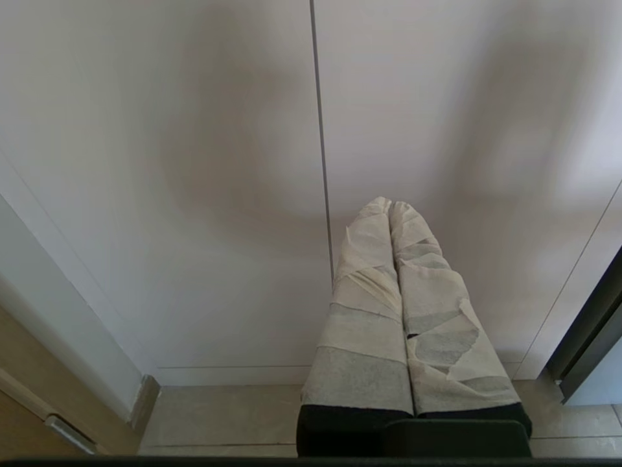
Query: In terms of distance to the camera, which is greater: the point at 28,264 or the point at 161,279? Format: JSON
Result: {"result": "point at 161,279"}
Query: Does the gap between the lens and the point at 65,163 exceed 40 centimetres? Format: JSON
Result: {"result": true}
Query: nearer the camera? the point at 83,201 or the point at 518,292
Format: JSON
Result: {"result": "point at 83,201"}
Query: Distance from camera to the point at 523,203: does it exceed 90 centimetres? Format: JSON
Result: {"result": false}
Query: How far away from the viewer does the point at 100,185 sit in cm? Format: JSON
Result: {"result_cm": 62.0}
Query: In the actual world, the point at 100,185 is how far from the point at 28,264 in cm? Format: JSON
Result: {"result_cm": 17.1}
